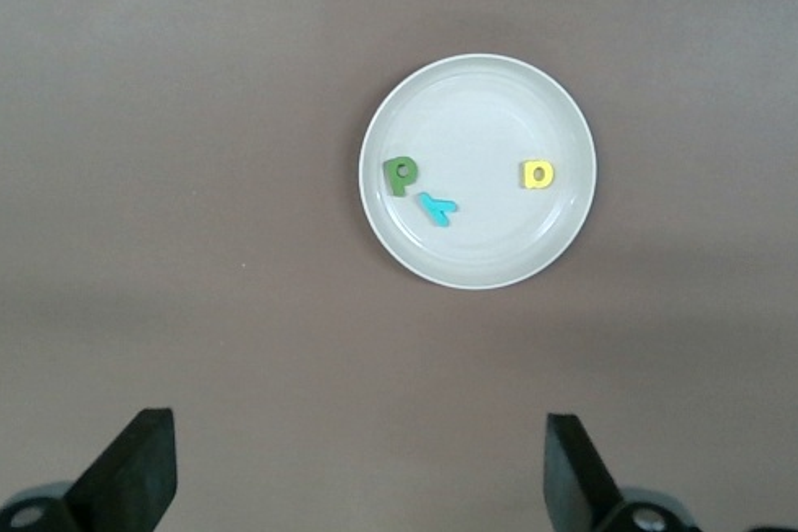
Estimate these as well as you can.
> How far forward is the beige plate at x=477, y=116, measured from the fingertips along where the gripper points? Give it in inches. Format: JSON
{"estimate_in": 15.2}
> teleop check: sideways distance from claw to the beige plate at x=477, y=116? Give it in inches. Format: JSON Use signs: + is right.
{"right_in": 2.9}
